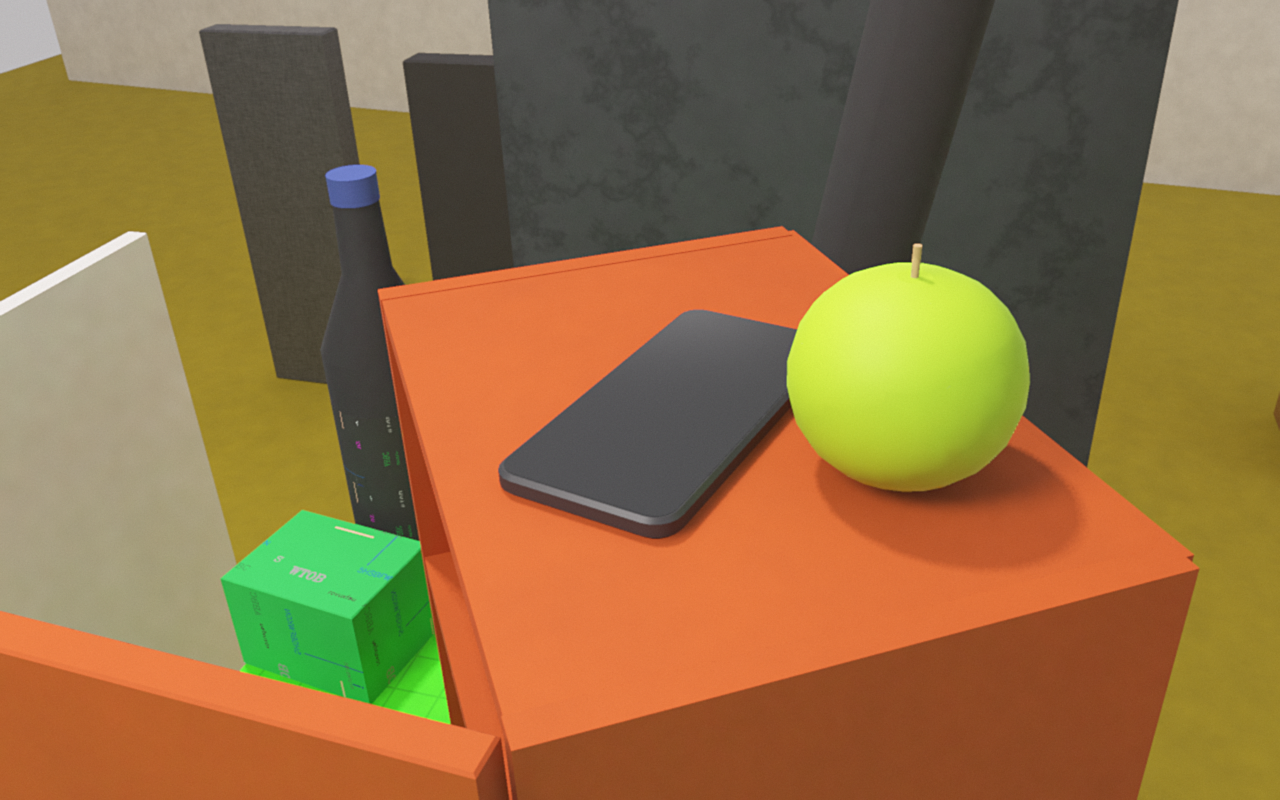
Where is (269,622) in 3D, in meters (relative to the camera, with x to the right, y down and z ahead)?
(-0.235, 0.141, 0.708)

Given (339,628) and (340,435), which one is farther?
(340,435)

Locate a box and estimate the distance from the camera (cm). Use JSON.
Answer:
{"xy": [331, 605], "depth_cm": 68.0}

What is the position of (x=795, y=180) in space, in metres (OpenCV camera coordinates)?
(0.140, -0.198, 1.008)

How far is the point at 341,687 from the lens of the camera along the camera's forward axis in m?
0.709

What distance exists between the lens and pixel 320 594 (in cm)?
69.0

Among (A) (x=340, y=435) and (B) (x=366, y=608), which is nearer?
(B) (x=366, y=608)

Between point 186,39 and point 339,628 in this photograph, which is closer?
point 339,628

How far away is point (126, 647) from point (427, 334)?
19.7 cm

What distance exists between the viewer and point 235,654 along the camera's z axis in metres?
1.283

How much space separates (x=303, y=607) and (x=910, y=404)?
477 mm

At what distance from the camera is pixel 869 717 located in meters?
0.309

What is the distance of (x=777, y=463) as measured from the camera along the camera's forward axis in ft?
1.244

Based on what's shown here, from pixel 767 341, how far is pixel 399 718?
0.715ft

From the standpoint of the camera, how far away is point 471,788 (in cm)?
26.9

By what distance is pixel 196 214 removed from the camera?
370.3 cm

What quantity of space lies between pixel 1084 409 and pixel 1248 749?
2.882 ft

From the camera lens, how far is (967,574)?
32.5 cm
